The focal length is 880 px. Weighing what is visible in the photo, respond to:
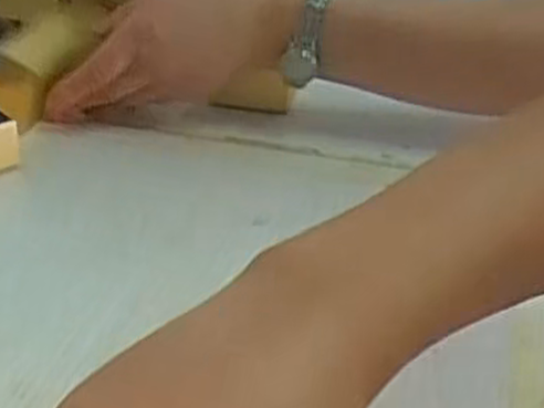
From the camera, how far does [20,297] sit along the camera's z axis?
0.432 meters

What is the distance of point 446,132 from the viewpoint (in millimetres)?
580

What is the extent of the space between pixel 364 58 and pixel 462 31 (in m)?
0.058

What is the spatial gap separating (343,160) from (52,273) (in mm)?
212

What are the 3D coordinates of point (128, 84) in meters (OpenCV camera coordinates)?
(-0.092, -0.076, 0.569)

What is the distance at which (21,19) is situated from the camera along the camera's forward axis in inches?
27.24

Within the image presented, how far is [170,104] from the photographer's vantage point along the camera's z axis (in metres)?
0.609

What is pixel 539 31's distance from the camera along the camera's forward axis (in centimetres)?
53.4

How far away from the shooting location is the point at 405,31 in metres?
0.540

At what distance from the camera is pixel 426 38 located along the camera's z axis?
540mm

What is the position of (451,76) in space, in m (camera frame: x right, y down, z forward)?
(0.105, -0.074, 0.561)

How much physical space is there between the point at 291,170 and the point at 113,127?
12.5 cm

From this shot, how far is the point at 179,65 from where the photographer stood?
0.590m

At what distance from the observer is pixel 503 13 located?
535 mm

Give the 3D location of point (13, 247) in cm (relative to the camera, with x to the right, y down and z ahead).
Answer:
(-14.0, 2.3, 46.8)

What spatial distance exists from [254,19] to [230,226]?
127mm

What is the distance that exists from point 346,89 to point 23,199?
0.727 feet

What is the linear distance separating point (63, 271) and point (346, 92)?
0.778 ft
